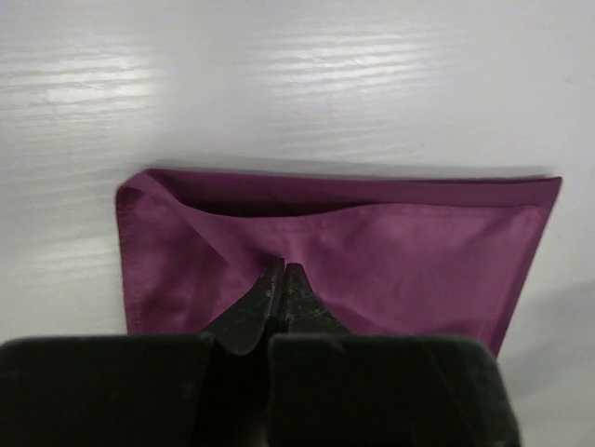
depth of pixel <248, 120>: 6.5 inches
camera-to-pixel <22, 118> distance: 5.6 inches
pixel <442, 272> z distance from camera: 9.1 inches
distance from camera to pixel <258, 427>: 2.8 inches
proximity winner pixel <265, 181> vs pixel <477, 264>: pixel <265, 181>
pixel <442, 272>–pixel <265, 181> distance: 5.2 inches
